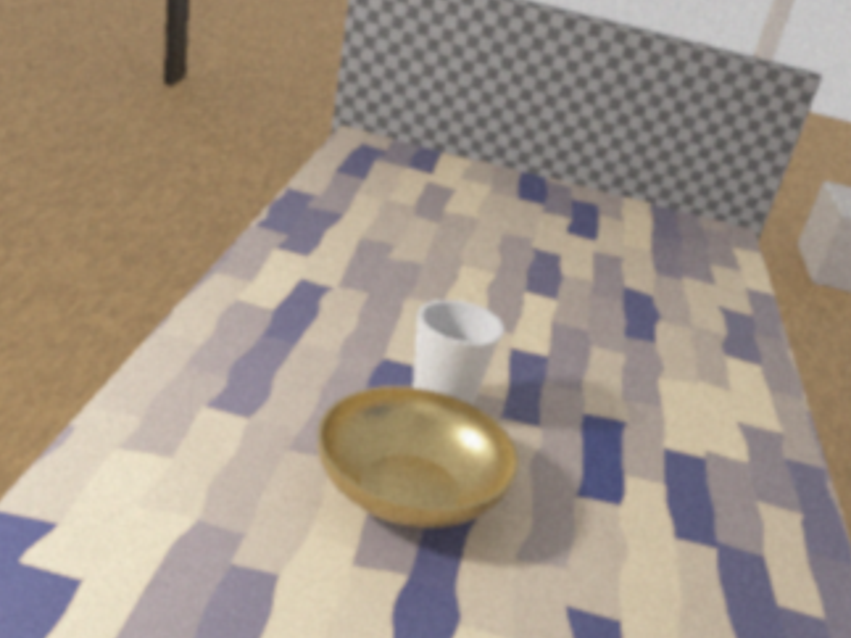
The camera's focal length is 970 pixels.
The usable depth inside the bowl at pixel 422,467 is 37 mm.
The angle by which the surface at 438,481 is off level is 1°.
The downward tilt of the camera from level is 28°.
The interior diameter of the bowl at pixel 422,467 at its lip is 133 mm.
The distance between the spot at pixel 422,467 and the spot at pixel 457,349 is 91 mm.
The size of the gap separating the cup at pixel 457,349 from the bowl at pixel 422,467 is 15 mm.
